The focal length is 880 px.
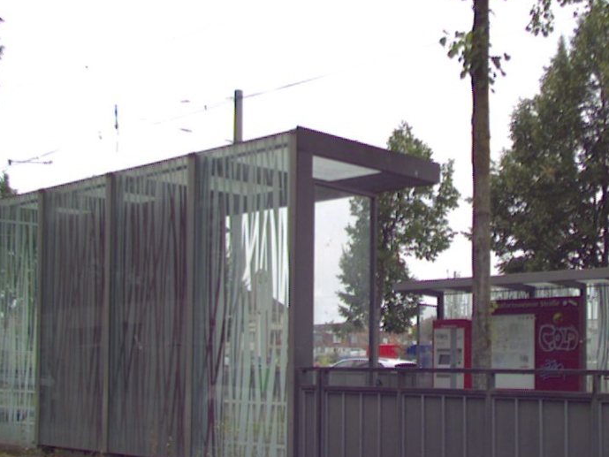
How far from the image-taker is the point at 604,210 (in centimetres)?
3261

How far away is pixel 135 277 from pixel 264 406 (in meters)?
2.03

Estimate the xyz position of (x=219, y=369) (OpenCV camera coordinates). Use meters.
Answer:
(-0.71, 1.16, 7.37)

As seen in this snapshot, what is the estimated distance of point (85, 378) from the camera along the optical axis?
27.8 ft

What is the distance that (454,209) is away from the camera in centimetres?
2056

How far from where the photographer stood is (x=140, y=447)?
25.7 feet

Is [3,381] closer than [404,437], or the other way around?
[404,437]

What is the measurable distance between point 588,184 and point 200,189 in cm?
2130

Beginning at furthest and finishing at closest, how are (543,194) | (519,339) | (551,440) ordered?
(543,194)
(519,339)
(551,440)

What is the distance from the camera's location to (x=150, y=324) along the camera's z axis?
7.97 meters

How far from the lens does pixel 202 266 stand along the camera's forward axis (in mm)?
7485

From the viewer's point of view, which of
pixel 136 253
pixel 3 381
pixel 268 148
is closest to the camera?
pixel 268 148

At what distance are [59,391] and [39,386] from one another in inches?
11.3

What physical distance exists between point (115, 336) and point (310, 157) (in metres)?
2.72

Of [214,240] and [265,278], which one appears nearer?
[265,278]

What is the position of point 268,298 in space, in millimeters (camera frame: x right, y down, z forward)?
(-276, 525, 6830)

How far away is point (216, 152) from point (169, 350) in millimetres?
1682

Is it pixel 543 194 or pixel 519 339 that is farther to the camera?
pixel 543 194

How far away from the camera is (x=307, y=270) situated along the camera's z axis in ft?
21.7

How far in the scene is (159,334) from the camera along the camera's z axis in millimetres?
7820

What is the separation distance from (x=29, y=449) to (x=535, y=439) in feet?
22.2

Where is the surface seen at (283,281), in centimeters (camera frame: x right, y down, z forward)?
(-16, 40, 671)

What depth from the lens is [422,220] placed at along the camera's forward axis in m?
20.3
